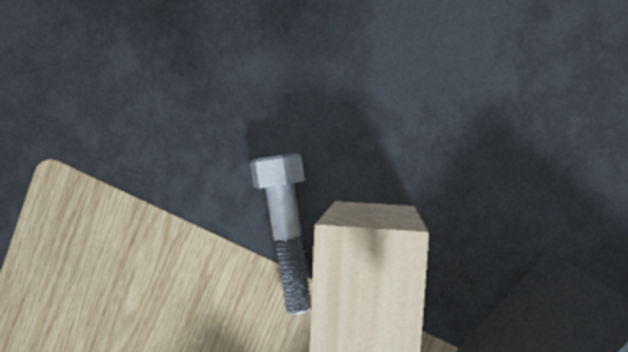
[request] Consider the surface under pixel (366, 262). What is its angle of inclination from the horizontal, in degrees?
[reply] 0 degrees.
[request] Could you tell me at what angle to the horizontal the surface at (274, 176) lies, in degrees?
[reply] 0 degrees.
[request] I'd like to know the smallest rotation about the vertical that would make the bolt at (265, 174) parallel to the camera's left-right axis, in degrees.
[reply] 81 degrees.
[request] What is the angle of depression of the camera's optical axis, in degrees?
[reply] 79 degrees.
